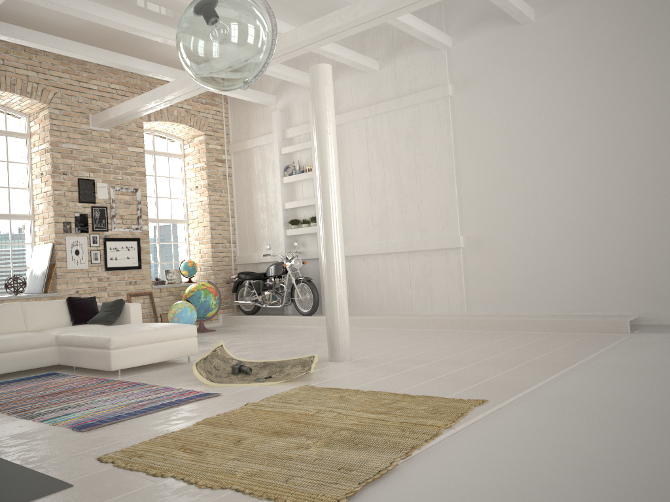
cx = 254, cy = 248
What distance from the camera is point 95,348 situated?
6.04 metres

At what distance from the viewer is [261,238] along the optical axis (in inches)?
443

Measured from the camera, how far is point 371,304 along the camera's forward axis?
956cm

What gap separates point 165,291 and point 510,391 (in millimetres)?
6988

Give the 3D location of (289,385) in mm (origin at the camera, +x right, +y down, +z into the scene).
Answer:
(295, 1160, 4923)

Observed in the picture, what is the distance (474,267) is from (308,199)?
3.21m

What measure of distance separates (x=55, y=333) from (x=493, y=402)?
4.75m

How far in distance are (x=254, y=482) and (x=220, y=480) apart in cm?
17

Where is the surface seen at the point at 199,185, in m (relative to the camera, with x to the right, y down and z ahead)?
(-1.08, -1.21, 11.39)

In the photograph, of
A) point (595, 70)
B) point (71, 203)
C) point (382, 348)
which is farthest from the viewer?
point (71, 203)

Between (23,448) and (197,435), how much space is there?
104 centimetres

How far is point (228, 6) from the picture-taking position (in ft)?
9.16

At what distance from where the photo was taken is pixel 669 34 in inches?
267

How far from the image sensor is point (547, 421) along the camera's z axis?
3458mm

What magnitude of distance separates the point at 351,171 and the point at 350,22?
3.96 meters

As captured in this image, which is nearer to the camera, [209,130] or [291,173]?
[291,173]

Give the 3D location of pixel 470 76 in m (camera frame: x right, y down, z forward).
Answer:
(3.11, -2.47, 8.40)

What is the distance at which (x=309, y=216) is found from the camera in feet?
34.2

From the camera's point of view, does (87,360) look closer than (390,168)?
Yes

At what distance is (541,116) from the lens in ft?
25.4

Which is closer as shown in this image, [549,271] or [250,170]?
[549,271]

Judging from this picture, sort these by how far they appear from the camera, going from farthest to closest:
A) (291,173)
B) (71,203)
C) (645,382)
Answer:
1. (291,173)
2. (71,203)
3. (645,382)

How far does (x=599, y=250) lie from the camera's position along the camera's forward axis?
7.30 metres
